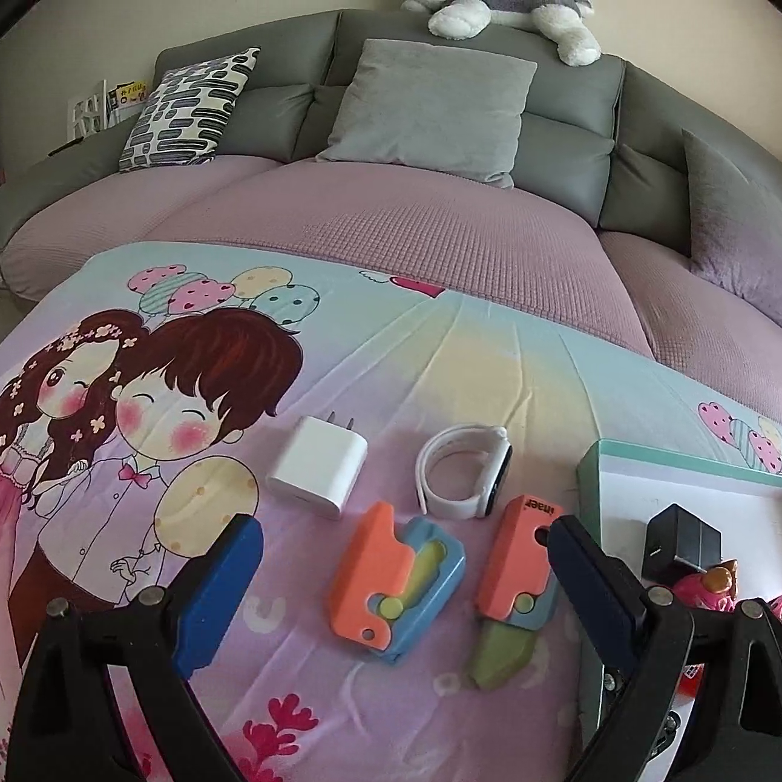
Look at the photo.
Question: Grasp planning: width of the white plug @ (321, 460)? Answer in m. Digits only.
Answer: 0.041

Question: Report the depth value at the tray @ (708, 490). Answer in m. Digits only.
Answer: 0.218

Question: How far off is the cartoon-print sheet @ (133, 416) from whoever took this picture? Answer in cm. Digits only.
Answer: 20.9

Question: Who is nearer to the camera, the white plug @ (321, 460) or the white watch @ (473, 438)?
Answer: white plug

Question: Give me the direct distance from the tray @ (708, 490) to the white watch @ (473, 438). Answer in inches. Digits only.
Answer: 8.2

